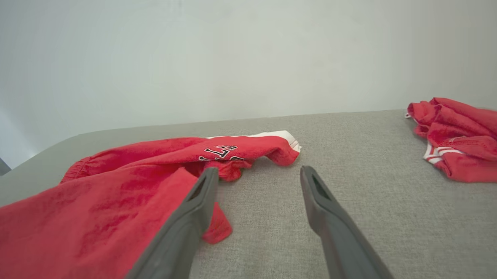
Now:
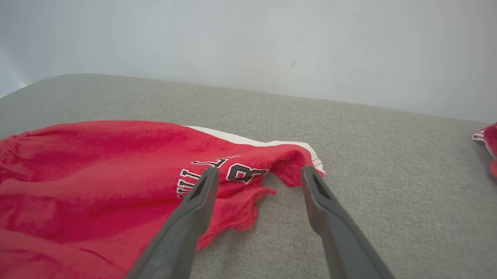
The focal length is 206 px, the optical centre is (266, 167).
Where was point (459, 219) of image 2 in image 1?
[391, 161]
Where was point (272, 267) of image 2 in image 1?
[267, 206]
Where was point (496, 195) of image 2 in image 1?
[420, 145]
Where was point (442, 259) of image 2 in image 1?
[380, 183]
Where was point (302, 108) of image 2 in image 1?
[278, 122]
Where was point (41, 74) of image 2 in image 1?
[55, 140]
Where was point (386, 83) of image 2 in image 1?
[342, 97]
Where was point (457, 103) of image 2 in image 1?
[401, 100]
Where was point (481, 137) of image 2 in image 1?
[409, 114]
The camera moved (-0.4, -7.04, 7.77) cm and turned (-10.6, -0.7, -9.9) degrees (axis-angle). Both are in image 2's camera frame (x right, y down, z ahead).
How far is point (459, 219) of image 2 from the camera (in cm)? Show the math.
Match in image 1: (391, 161)
Lens distortion: too large to triangulate
Estimated depth ≈ 16.8 cm
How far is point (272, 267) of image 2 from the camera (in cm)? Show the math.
Match in image 1: (267, 206)
Lens distortion: small
Corrected for the turn = (267, 206) rotated by (10.6, 0.7, 9.9) degrees = (266, 167)
Shift in y = 167 - 267 = -100 px
Pixels from centre = 167 - 167 = 0 px
Depth = (focal length × move down - pixels from centre × move ahead) / shift = (206 × (-7.04) - 0 × 7.77) / (-100) = (-1450.24 - 0) / (-100) = -1450.24 / (-100) = 14.5 cm
